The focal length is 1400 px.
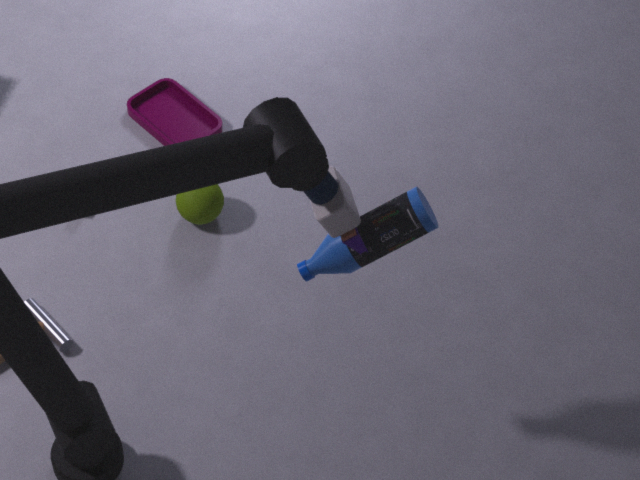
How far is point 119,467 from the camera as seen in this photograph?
2139 mm

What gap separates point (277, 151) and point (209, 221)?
641mm

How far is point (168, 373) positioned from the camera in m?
2.270

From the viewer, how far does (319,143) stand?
183.9 centimetres

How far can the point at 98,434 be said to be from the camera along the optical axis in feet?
6.675

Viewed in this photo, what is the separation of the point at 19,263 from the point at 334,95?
0.683 metres

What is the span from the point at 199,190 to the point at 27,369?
24.82 inches

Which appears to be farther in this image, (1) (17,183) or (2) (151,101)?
(2) (151,101)

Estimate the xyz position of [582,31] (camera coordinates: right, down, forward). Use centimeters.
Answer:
(52.4, -41.6, 280.2)

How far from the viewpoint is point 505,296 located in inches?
93.84

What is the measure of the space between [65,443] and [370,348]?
0.546m

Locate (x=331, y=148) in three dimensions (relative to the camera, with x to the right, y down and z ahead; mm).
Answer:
(21, -169, 2587)

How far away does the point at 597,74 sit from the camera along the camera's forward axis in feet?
8.943

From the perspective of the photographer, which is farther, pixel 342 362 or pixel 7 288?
pixel 342 362

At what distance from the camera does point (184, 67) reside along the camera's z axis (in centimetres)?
271.1

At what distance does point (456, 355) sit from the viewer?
2306 millimetres

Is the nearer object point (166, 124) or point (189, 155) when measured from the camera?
point (189, 155)
